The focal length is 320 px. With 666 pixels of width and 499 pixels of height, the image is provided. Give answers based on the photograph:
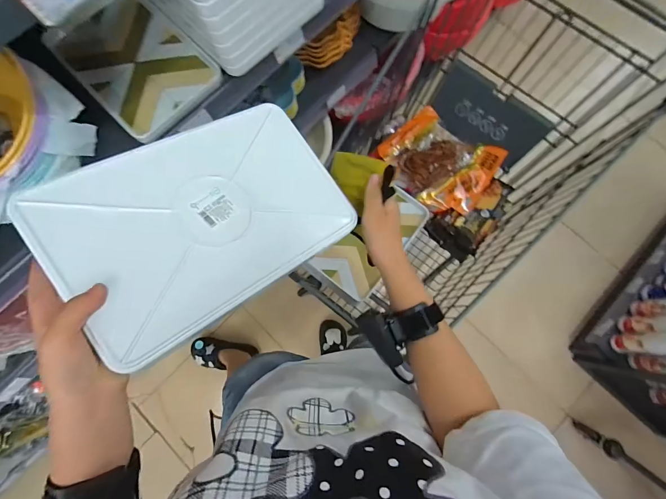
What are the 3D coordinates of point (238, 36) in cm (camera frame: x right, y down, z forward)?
(-15.5, -35.1, 52.4)

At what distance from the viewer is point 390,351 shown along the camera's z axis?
38.4 centimetres

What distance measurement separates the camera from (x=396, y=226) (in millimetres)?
385

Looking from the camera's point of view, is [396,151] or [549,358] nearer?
[396,151]

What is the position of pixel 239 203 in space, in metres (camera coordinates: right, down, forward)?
(-0.102, -0.050, 0.347)

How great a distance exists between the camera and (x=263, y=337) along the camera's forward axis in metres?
1.265

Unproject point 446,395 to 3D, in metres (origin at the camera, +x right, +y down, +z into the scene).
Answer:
(0.123, 0.158, 0.345)

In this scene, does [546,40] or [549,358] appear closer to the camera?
[546,40]

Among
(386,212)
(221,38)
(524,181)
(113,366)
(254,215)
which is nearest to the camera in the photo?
(113,366)

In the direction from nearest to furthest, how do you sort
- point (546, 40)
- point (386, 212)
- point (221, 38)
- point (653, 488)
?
point (386, 212) → point (221, 38) → point (546, 40) → point (653, 488)

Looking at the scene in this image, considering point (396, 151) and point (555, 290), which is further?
point (555, 290)

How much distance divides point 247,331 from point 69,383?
3.437 ft

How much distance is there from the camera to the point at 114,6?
616mm

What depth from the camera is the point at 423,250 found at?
91.8cm

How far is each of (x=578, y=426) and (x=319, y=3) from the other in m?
1.638

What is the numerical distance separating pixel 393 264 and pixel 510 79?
592 mm

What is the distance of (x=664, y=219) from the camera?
1.289 m

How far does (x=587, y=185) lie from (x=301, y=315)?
97.8cm

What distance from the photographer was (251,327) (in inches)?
49.89

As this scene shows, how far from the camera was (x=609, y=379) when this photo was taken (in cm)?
129.1

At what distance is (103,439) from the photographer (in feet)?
0.891

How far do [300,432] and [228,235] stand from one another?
20.1 centimetres

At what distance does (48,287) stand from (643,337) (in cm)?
151.3
